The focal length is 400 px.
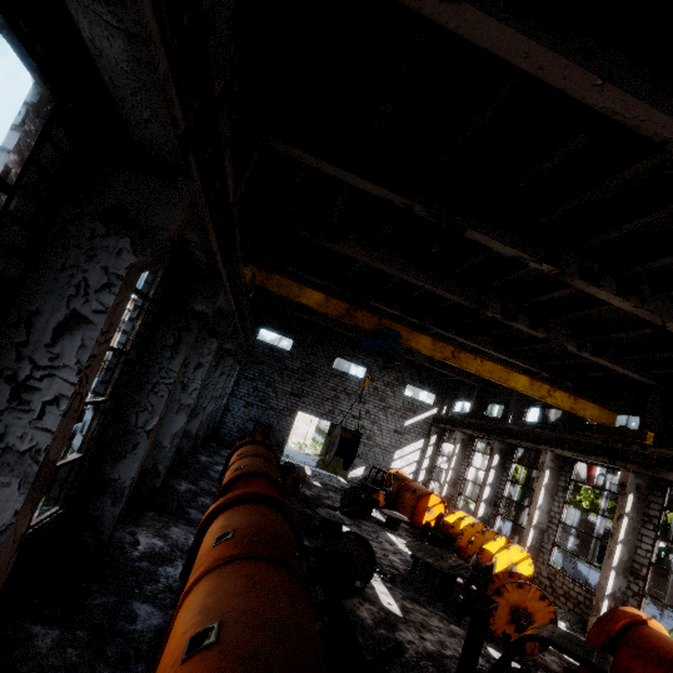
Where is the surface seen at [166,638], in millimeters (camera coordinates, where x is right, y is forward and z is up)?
(-2531, 5769, -4525)

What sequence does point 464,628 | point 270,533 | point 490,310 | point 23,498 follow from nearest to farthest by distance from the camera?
point 23,498 → point 270,533 → point 464,628 → point 490,310

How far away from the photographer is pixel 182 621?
5.03 metres

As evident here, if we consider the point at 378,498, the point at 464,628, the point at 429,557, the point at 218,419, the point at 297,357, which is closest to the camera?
the point at 429,557

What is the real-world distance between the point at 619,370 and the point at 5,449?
19177 mm

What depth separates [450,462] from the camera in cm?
2824

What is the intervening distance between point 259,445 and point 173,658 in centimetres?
1359

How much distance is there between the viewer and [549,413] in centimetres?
2369

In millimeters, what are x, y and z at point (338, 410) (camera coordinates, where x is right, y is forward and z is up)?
(157, 31692, -6021)

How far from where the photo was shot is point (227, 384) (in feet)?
84.5

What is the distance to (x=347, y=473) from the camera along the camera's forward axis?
31555mm

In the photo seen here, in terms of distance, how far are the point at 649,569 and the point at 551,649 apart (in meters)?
5.31

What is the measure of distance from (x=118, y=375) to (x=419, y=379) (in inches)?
1113

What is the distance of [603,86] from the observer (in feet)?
18.7

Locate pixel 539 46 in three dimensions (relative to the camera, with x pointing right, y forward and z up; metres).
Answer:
(2.70, 5.51, 3.83)

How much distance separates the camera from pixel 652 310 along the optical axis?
11.0 metres

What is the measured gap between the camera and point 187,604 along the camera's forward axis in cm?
542

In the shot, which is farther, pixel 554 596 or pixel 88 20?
pixel 554 596

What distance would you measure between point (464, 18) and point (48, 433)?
7.02 metres

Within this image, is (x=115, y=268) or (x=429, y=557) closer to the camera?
(x=115, y=268)

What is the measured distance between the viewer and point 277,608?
4.80 m

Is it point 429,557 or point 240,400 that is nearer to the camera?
point 429,557

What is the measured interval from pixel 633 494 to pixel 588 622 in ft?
16.8
